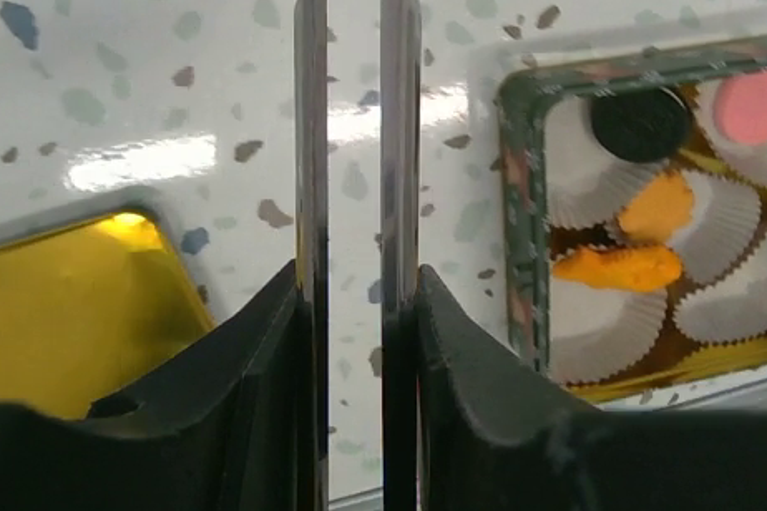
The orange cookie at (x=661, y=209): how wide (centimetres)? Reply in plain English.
The span of the orange cookie at (x=661, y=209) from edge to edge is 4 cm.
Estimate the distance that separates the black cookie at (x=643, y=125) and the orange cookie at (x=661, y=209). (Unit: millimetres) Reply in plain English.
The orange cookie at (x=661, y=209) lies at a distance from the black cookie at (x=643, y=125) of about 58 mm.
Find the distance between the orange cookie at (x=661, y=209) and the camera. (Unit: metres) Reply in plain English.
From where the picture was taken, the orange cookie at (x=661, y=209) is about 0.35 m away.
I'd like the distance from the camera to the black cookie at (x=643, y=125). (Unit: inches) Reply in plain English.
From the lens, the black cookie at (x=643, y=125) is about 12 in away.
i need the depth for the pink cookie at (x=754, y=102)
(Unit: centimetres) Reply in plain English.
In this image, the depth of the pink cookie at (x=754, y=102) is roughly 34 cm.
